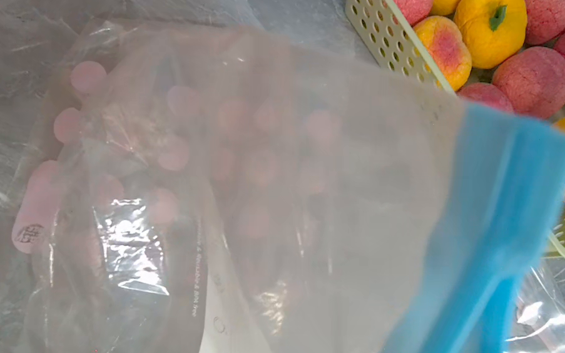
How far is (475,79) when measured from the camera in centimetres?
37.9

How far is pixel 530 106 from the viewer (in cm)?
33.3

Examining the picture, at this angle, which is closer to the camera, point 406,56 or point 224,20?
point 406,56

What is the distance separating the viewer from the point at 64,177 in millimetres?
355

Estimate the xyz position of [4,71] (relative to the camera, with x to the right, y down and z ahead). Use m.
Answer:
(-0.215, -0.077, 0.386)

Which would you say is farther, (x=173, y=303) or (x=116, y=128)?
(x=116, y=128)

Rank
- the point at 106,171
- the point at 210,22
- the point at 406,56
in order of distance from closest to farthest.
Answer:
the point at 406,56 → the point at 106,171 → the point at 210,22

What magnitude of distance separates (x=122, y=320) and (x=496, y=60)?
368mm

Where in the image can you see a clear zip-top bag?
[288,174]

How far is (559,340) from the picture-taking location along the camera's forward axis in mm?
330

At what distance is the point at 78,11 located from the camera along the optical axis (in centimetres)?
40.1

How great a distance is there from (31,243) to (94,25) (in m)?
0.172

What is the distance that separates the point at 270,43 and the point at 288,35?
19 millimetres

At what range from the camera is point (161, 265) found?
346mm

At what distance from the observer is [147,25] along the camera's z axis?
39.6 centimetres

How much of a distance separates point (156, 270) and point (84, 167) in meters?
0.092

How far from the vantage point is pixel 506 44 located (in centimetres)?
34.7

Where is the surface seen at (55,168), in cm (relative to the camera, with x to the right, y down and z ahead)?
(-16.7, -0.4, 35.7)
